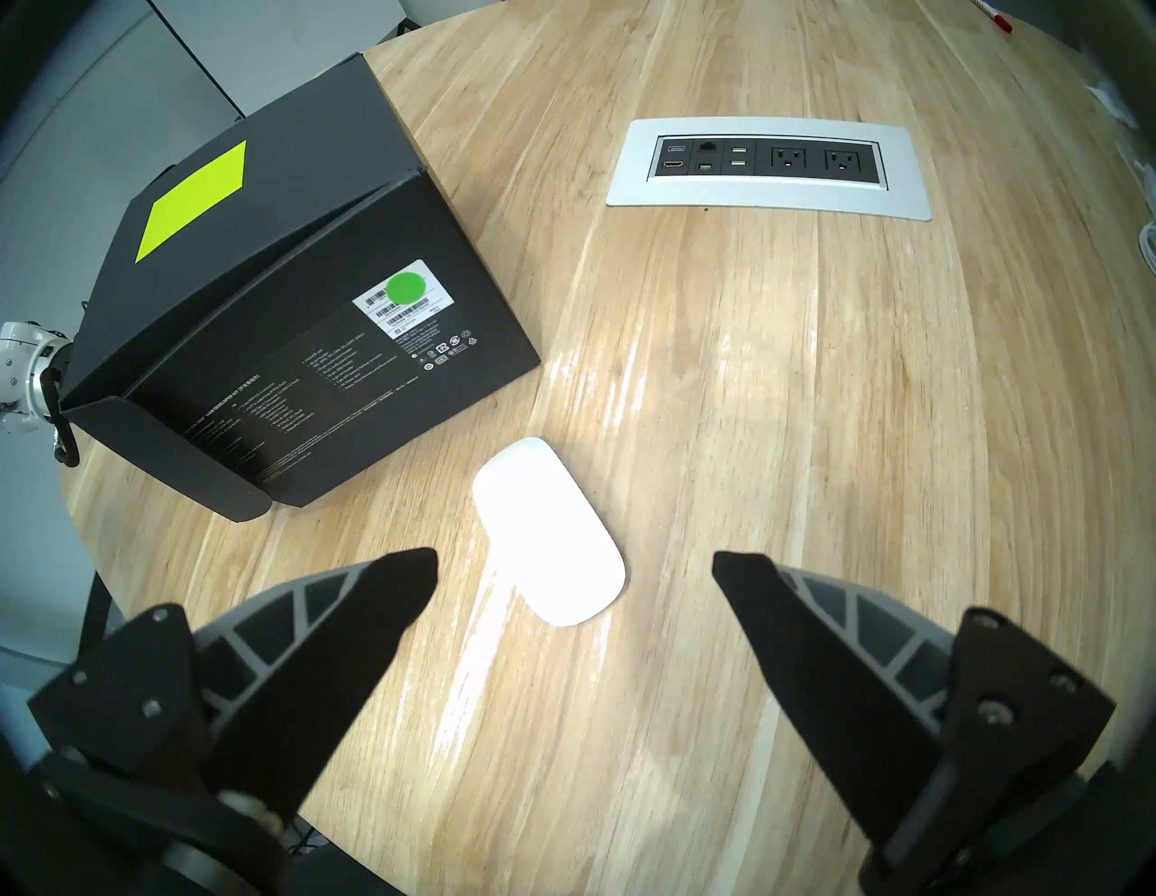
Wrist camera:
The span of the white mouse from edge to edge is 66 millimetres.
The depth of the white mouse is 247 millimetres.
The physical length of the white mouse comes to roughly 112 millimetres.
The distance separating the white mouse seen at [552, 543] and the black box seen at [295, 309] is roughly 173 millimetres.
The black box lies at roughly 181 millimetres from the camera.
